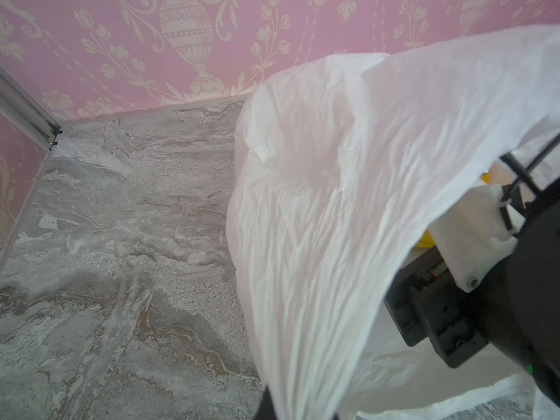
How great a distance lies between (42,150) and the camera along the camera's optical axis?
493mm

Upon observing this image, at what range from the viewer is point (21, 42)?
396 millimetres

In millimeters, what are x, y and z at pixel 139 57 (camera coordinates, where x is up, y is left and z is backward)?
(254, 247, -432)

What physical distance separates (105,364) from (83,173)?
0.29 metres

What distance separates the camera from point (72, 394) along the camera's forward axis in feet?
0.84

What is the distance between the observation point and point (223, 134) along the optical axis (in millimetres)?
431

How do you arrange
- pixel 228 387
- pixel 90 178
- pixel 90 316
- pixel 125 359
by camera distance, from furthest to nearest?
pixel 90 178 → pixel 90 316 → pixel 125 359 → pixel 228 387

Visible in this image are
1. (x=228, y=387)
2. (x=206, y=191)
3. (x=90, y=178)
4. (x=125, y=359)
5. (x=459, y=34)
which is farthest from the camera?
(x=459, y=34)

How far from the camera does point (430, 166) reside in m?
0.07

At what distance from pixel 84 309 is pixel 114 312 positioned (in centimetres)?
3.8

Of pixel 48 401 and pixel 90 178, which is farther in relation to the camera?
pixel 90 178

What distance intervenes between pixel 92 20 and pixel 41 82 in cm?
15.7

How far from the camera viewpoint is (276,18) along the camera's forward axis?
0.41 metres

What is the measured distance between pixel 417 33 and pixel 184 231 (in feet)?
1.86

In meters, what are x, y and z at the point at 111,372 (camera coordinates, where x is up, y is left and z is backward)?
(-0.160, 0.175, -0.263)

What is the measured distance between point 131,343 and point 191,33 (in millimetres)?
445

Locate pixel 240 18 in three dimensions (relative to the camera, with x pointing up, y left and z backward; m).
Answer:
(0.306, 0.066, -0.404)

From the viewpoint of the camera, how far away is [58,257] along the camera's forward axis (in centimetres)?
33.6

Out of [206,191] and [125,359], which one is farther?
[206,191]

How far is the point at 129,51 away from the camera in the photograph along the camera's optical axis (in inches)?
16.65

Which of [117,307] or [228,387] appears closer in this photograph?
[228,387]

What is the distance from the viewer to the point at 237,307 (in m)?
0.28

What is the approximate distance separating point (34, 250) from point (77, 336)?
0.477ft
